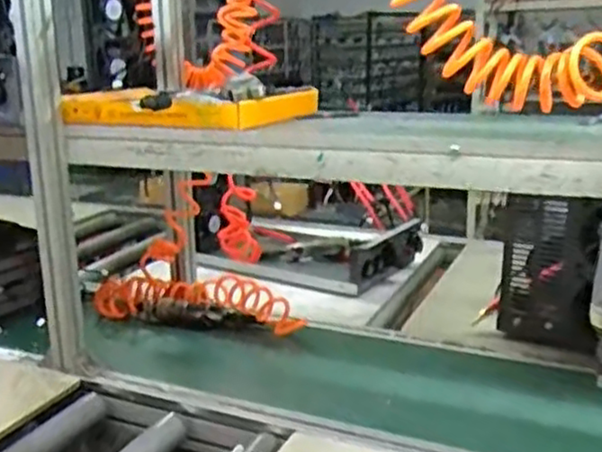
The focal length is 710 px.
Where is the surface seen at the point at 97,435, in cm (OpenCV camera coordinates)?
(-30.2, 31.1, 104.3)

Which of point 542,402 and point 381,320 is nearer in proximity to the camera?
point 542,402

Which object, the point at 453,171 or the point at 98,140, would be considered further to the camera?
the point at 98,140

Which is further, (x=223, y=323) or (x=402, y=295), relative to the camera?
(x=402, y=295)

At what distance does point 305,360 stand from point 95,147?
0.495 metres

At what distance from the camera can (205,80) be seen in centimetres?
138.6

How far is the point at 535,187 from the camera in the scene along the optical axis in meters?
0.814

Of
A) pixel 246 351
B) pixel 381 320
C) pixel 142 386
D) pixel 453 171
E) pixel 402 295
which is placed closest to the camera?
pixel 453 171

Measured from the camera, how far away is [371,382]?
1.152 m

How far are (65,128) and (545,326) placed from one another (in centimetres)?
86.7

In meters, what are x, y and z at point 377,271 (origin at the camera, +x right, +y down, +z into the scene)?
(0.162, 0.096, 1.518)

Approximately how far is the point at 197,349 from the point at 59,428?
315 mm

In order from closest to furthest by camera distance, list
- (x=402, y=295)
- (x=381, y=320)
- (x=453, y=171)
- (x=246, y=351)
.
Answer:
(x=453, y=171) < (x=246, y=351) < (x=381, y=320) < (x=402, y=295)

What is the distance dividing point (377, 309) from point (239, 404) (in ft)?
1.589

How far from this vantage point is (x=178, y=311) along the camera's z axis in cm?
135.4

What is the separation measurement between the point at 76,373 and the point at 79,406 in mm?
89

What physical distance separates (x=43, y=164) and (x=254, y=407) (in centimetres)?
49.0

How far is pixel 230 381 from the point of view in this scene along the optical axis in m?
1.205

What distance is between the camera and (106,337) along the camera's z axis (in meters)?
1.373

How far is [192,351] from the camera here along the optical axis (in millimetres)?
1280

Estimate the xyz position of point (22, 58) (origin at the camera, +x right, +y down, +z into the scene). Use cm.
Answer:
(-40.7, -24.4, 102.0)

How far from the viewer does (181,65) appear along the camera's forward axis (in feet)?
4.466

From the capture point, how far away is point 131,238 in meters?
2.136
